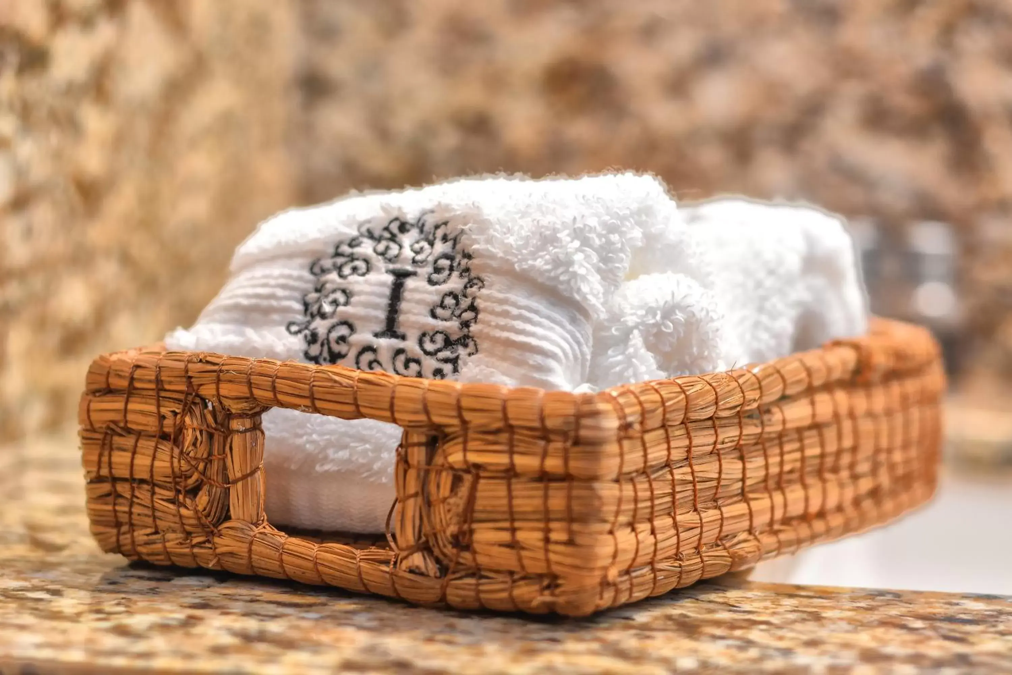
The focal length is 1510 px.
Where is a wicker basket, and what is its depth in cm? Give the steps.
Location: (523, 471)
Opposite edges: (92, 484), (936, 459)
Apparent span = sqrt((936 - 92)**2 + (484 - 459)**2) = 844 px
True span ~ 25.8 cm
Distance = focal length * true span / apparent span = 1510 * 25.8 / 844 = 46.2 cm
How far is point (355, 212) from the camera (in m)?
0.504
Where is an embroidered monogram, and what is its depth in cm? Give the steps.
Location: (409, 300)
Opposite edges: (287, 328), (480, 277)
Apparent span = sqrt((480 - 287)**2 + (328 - 277)**2) = 200 px
True span ~ 6.3 cm
Distance = focal length * true span / apparent span = 1510 * 6.3 / 200 = 47.6 cm
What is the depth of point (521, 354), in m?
0.455
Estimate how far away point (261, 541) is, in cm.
46.9
